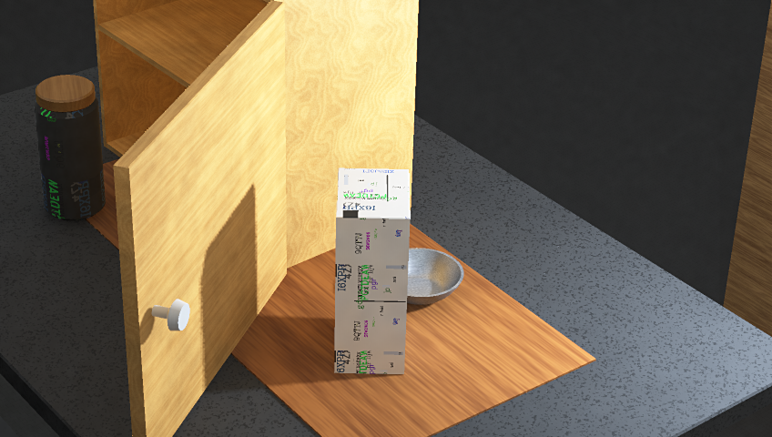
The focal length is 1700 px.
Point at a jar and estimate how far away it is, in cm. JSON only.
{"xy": [69, 147], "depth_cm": 181.8}
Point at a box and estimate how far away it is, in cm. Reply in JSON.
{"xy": [371, 270], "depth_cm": 158.6}
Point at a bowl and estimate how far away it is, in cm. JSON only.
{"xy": [431, 276], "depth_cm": 178.7}
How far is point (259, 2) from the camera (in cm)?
199.2
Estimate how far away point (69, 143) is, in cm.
181.5
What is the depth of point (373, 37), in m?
1.740
